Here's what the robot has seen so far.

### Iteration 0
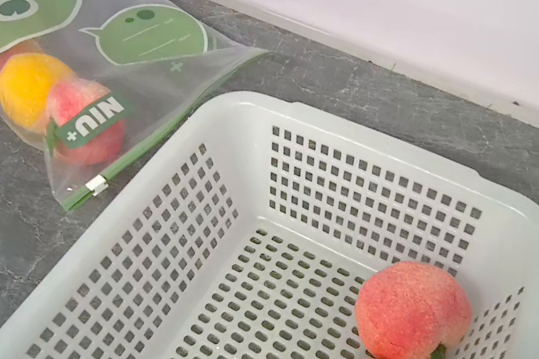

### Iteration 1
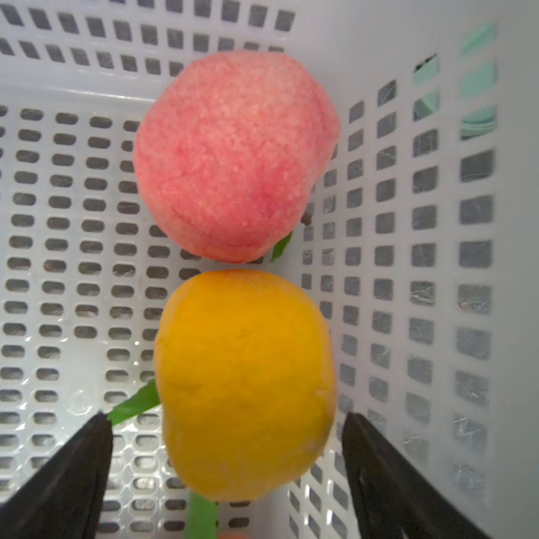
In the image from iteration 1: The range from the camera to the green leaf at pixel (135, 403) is 130 mm.
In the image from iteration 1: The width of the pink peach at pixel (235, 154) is 57 mm.
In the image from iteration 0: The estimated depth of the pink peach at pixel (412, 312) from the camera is 309 mm.
